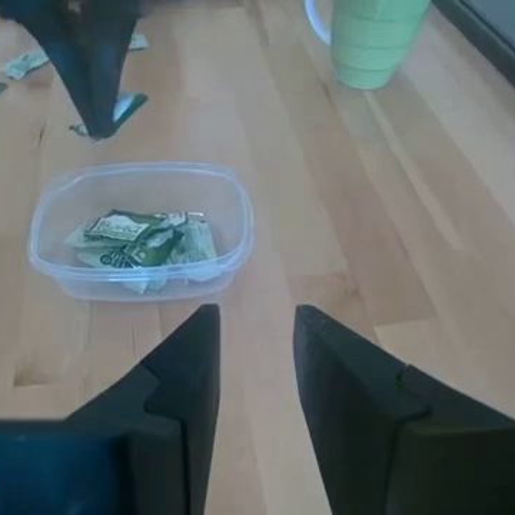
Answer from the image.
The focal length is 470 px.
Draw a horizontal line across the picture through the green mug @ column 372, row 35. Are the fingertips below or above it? below
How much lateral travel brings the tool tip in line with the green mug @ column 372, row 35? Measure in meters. 0.136 m to the right
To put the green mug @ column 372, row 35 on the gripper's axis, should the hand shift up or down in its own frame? up
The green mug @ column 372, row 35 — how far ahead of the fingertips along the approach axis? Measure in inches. about 14.6 in
